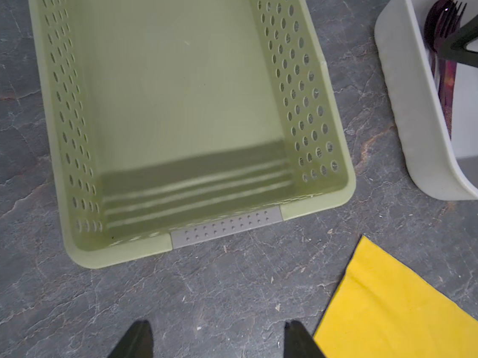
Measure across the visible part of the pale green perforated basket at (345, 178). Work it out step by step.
Physical size: about 21.2 cm
Opposite edges: (43, 102), (324, 57)
Size in pixels = sqrt((324 - 43)^2 + (102 - 57)^2) = 285 px
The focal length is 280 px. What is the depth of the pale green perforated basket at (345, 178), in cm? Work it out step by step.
Distance = focal length * physical size / size in pixels = 280 * 21.2 / 285 = 20.8 cm
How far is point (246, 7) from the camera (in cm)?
32.1
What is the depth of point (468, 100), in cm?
34.8
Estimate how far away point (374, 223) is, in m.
0.303
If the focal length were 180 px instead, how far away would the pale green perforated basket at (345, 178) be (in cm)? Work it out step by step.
Distance = focal length * physical size / size in pixels = 180 * 21.2 / 285 = 13.4 cm
